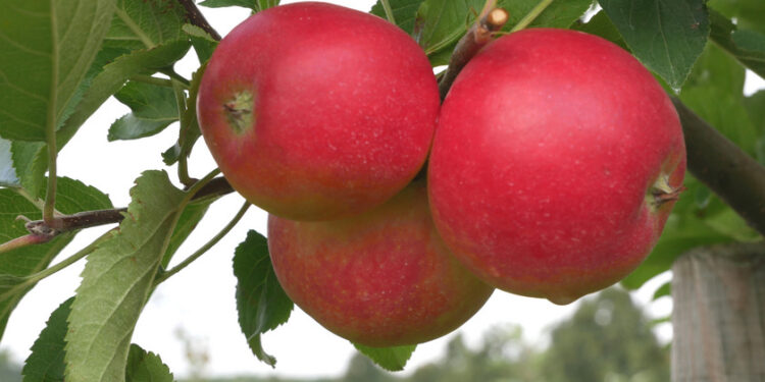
Query: Measure longest side of the apple stem at [473, 42].
[A] 2.7 centimeters
[B] 5.5 centimeters
Result: [A]
Query: Grasp planning: width of the apple stem at [473, 42]?
Result: 0.6 centimeters
Query: Compared to 10 centimeters, is the ripe red apple at [555, 163] wider?
[A] Yes
[B] No
Result: [B]
Query: Quick check: how far is the apple stem at [473, 42] from the ripe red apple at [555, 163]?
[A] 4.3 centimeters
[B] 2.6 centimeters
Result: [A]
Query: Please tell me the depth of the ripe red apple at [555, 163] as seen from the camera.
[A] 44.0 centimeters
[B] 29.9 centimeters
Result: [B]
